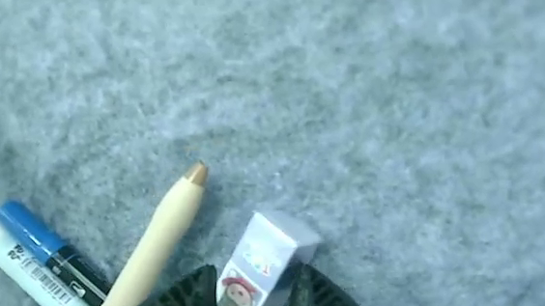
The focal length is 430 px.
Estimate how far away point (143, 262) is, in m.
0.129
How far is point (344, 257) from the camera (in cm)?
12.8
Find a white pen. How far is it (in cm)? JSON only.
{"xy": [14, 256], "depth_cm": 14.8}
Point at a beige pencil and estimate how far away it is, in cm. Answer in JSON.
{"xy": [155, 249], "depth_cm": 12.8}
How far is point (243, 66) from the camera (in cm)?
12.4
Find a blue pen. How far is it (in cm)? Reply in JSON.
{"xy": [47, 245], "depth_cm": 14.6}
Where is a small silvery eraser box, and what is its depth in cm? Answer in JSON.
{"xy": [256, 285], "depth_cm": 12.4}
